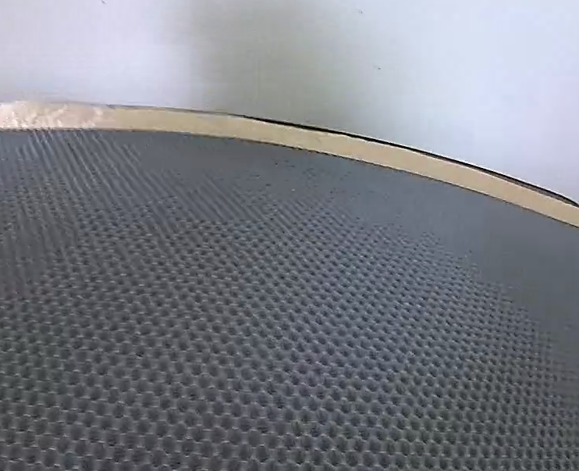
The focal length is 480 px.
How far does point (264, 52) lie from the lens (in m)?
0.489

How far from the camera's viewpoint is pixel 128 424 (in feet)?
0.539

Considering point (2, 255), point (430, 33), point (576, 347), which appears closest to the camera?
point (2, 255)

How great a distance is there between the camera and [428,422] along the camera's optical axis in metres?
0.199

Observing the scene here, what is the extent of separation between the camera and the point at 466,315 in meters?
0.271

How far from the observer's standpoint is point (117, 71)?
0.490 metres

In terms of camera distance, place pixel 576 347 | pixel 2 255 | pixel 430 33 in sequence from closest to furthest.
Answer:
pixel 2 255
pixel 576 347
pixel 430 33

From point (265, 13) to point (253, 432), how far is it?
0.421 meters

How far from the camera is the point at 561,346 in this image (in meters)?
0.278

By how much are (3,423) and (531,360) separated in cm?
27.7

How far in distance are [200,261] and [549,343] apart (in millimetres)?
224

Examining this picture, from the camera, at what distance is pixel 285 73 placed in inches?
19.79

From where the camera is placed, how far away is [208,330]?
21.3cm

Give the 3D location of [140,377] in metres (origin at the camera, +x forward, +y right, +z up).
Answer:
(0.182, -0.060, -0.057)

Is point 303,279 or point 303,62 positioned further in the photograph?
point 303,62

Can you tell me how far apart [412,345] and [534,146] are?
447 millimetres

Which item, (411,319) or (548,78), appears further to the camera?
(548,78)

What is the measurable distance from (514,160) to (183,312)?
51.0 centimetres

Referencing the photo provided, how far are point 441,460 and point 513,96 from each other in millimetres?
475

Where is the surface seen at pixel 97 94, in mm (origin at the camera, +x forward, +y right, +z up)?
(504, -205, 170)

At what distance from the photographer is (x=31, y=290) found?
0.684 feet

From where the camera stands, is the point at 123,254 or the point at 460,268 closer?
the point at 123,254

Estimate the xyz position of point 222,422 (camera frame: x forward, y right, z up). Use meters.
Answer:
(0.174, -0.025, -0.072)
